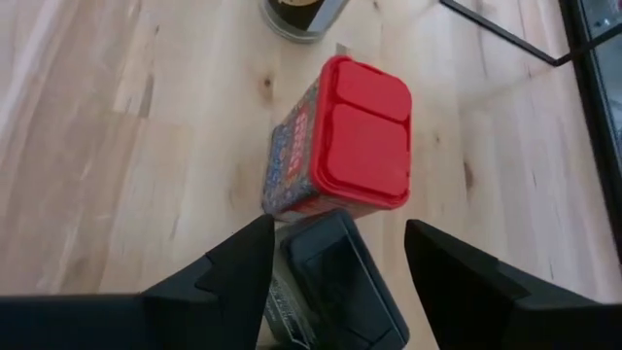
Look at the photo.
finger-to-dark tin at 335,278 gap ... 2 centimetres
